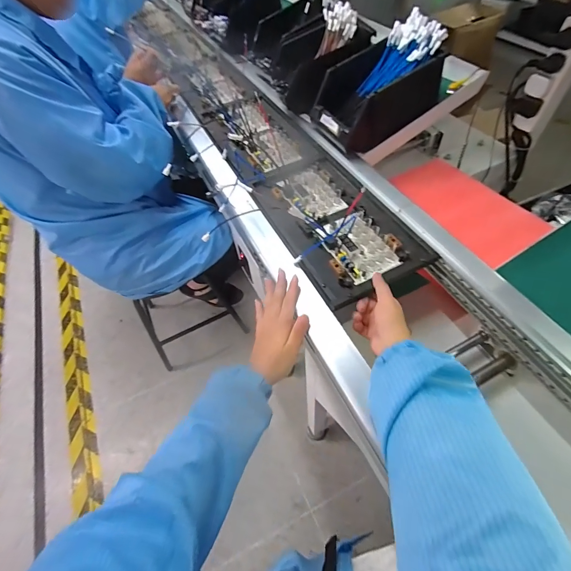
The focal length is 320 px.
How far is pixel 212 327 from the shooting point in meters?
1.339

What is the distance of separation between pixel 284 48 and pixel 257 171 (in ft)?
1.223

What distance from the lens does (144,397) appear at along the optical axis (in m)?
1.194

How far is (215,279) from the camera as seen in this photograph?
3.775ft

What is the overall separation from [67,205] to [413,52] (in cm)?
77.7

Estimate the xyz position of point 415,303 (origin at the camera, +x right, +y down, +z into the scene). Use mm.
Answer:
(253, 34, 621)

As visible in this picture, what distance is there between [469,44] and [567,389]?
6.117 ft

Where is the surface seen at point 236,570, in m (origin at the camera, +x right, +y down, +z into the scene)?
(-0.137, 0.791, 0.882)

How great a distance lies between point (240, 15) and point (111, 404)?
1385 millimetres

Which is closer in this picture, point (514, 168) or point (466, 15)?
point (514, 168)

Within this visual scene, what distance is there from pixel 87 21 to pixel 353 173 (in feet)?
3.067

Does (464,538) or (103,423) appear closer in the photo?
(464,538)

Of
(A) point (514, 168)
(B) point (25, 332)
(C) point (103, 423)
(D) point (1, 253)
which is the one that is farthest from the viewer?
(D) point (1, 253)

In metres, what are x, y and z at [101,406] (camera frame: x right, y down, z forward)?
(-0.669, 0.438, 1.158)

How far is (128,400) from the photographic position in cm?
118.1

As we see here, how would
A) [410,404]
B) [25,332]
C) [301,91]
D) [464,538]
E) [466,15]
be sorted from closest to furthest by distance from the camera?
[464,538], [410,404], [301,91], [25,332], [466,15]

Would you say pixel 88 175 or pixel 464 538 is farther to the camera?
pixel 88 175

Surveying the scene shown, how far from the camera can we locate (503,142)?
811mm

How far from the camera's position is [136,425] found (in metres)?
1.155

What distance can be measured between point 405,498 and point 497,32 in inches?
81.33

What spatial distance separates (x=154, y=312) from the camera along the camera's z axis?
1409mm

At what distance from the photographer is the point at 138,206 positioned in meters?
0.774

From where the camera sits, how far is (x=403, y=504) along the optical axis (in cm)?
27.6
